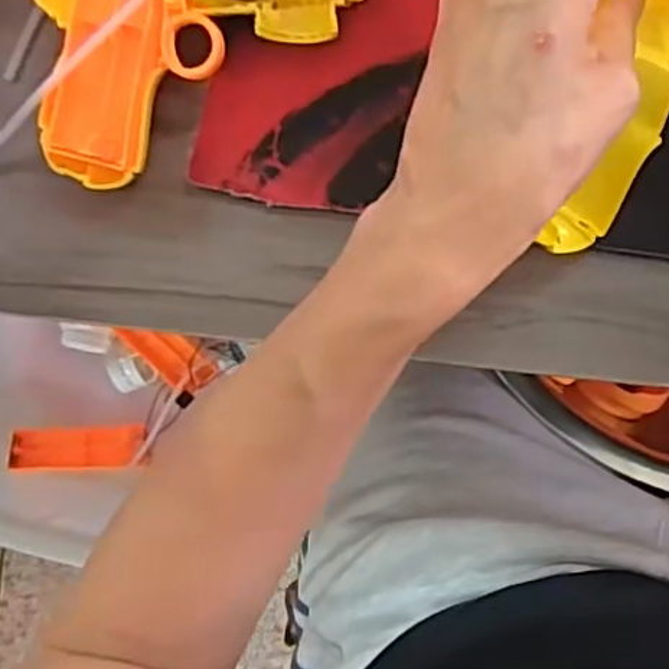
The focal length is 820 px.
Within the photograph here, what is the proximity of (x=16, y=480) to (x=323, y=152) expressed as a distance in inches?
17.59

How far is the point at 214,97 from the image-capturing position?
366 mm

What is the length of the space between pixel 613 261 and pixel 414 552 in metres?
0.194

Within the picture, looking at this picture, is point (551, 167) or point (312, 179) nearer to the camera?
point (551, 167)

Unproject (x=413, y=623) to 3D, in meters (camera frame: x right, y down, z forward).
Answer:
(0.042, 0.150, 0.422)

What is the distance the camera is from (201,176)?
0.362m

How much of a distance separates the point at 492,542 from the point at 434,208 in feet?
0.762

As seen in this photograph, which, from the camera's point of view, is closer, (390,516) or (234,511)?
(234,511)

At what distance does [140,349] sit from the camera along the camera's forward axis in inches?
25.47

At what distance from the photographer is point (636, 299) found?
316 millimetres

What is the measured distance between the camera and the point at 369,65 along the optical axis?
1.141ft

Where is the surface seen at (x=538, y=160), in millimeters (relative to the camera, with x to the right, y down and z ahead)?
(59, -50, 230)

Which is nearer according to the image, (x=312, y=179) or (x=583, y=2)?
(x=583, y=2)

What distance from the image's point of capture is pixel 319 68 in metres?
0.352

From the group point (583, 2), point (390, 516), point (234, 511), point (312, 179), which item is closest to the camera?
point (583, 2)

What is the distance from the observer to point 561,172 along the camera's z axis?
0.231 metres

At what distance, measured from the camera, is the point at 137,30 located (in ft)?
1.138

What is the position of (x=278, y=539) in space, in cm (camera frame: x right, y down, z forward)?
(-1.8, 7.2, 29.6)

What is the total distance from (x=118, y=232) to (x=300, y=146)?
8.5cm

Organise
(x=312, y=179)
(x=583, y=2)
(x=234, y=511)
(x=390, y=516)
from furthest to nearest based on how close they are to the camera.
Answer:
1. (x=390, y=516)
2. (x=312, y=179)
3. (x=234, y=511)
4. (x=583, y=2)

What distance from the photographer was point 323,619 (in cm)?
45.9

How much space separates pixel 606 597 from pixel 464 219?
22.3cm
